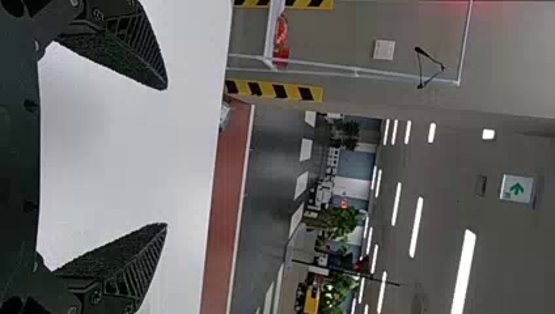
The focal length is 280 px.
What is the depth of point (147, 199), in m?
0.32
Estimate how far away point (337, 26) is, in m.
1.91
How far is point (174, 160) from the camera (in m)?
0.36
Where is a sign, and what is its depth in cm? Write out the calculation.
Location: (517, 186)
Opposite edges: (515, 200), (519, 177)
Size in the image = sqrt((519 - 515)**2 + (200 - 177)**2) = 23 px
Physical size ~ 20.7 cm
Distance = focal length * physical size / size in the image = 280 * 20.7 / 23 = 252.0 cm
